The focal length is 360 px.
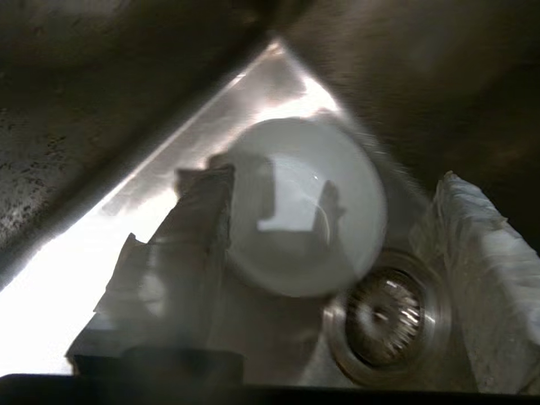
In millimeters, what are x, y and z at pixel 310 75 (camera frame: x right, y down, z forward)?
(33, -103, 292)

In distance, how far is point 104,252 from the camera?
0.804 feet

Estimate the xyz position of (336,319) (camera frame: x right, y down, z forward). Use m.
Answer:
(0.052, 0.090, 0.275)

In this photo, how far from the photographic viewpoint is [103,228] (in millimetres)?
246

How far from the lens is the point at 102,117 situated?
212 millimetres

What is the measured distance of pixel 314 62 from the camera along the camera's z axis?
0.285 metres

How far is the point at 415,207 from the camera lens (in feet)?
1.008

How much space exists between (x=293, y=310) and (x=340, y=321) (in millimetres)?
37

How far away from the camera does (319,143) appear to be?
26.9 centimetres

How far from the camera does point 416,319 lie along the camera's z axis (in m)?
0.264

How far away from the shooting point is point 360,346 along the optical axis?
0.874ft

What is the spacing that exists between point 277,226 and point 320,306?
0.239 feet

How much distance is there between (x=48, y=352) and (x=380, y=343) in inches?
8.69

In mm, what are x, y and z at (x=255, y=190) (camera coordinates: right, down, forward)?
(-10, -9, 267)

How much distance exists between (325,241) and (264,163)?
74 millimetres

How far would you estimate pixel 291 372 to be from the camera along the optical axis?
0.875 ft

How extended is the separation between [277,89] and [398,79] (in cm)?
9.2

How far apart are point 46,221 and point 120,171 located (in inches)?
2.06
